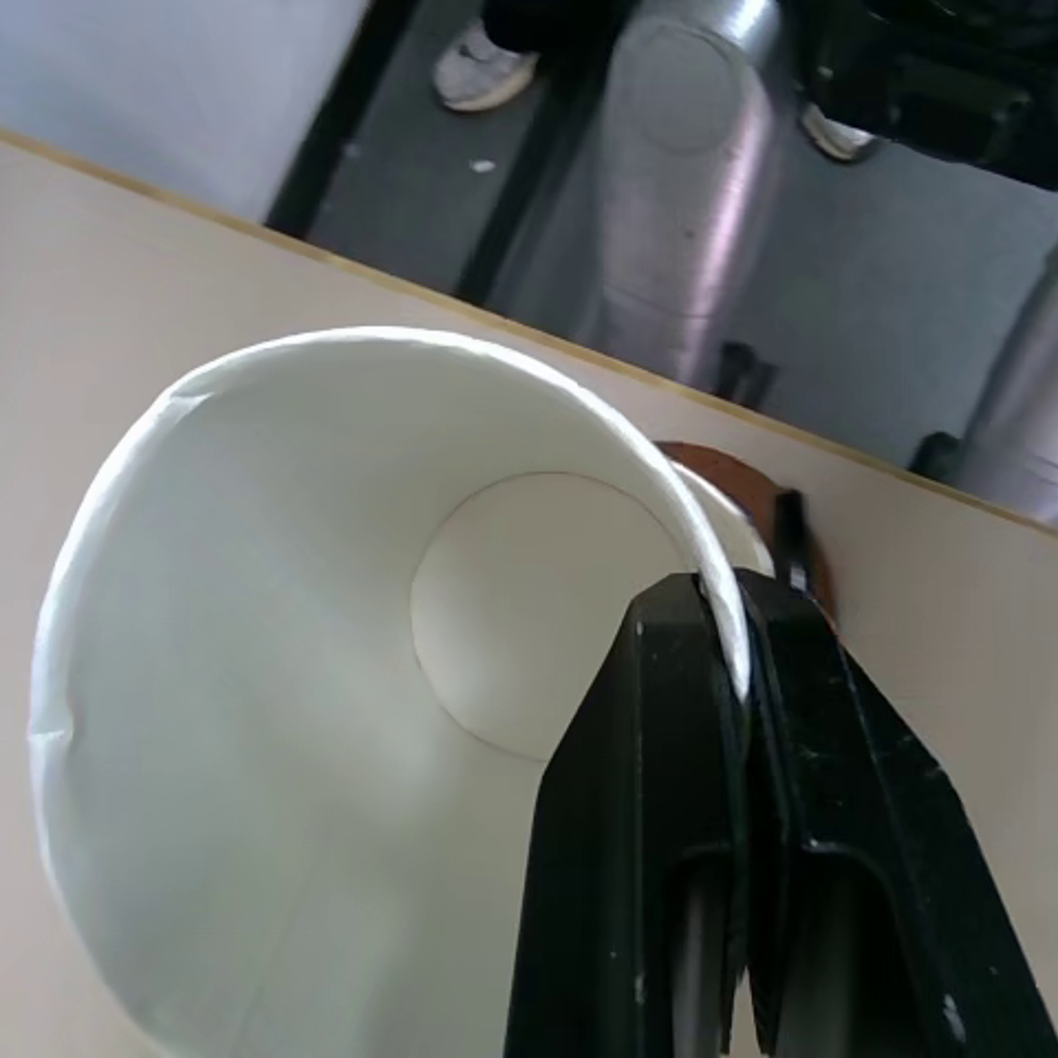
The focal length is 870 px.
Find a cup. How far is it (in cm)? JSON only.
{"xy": [351, 571], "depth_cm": 14.0}
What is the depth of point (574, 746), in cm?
6.8
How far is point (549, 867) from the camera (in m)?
0.061
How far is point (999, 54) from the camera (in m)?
0.334
